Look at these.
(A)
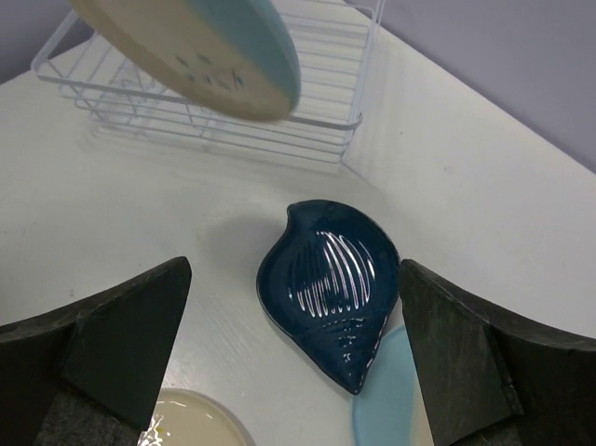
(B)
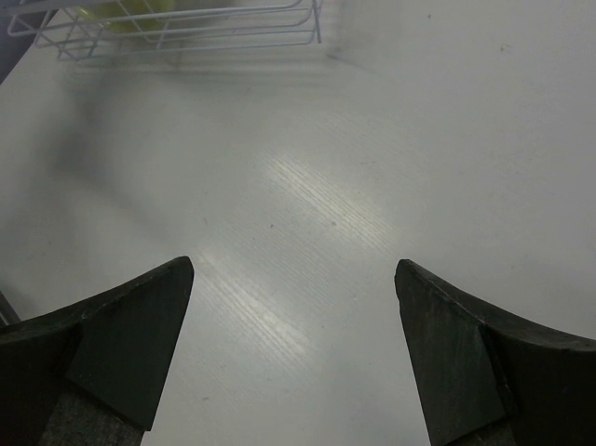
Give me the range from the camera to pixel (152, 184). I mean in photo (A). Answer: It's 19.4 in away.
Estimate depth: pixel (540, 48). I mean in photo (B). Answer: 13.1 in, roughly.
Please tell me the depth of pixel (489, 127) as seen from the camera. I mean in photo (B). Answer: About 13.0 in.
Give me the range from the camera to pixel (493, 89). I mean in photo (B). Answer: The camera is 13.2 in from pixel (493, 89).
